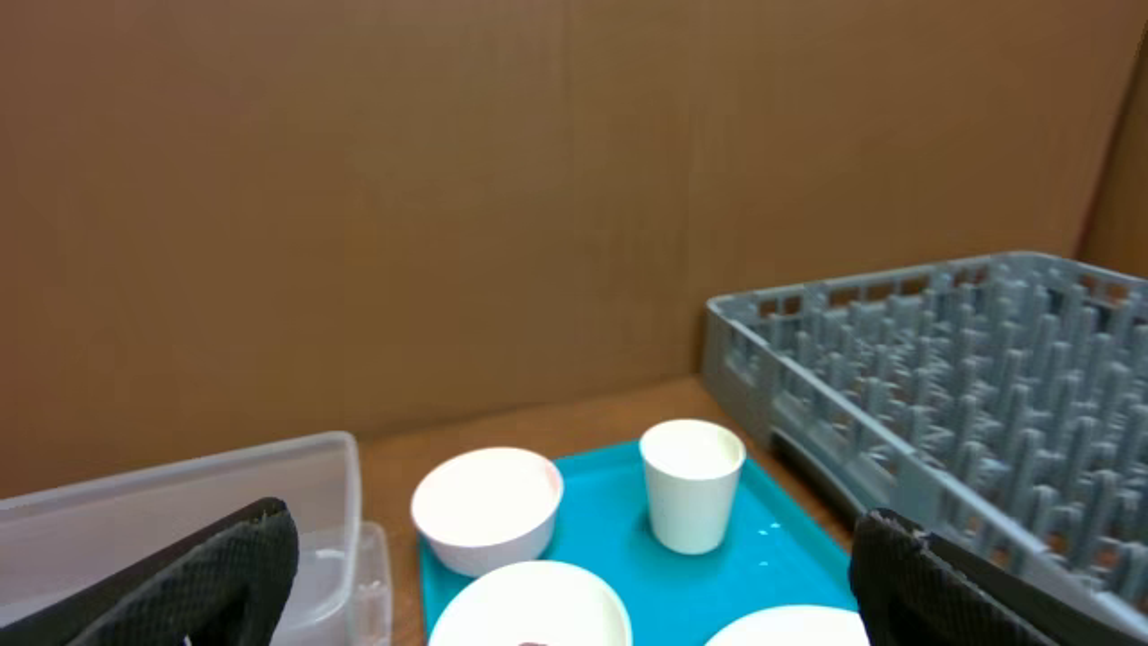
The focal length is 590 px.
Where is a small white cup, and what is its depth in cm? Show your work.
Location: (691, 449)
Edges: (693, 420), (693, 553)
Apparent size = 553 - 420 = 133 px
True size ≈ 10.2 cm
Depth = focal length * true size / apparent size = 590 * 10.2 / 133 = 45.2 cm
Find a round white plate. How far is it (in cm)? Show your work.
Location: (540, 602)
Edges: (451, 603), (621, 603)
Apparent size = 621 - 451 = 170 px
True size ≈ 10.8 cm
Depth = focal length * true size / apparent size = 590 * 10.8 / 170 = 37.5 cm
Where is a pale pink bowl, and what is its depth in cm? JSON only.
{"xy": [488, 496], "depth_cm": 51.2}
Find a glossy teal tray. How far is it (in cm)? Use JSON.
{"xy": [779, 564], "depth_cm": 44.2}
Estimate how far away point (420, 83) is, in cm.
52.8
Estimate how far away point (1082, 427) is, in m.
0.524
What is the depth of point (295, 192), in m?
0.537
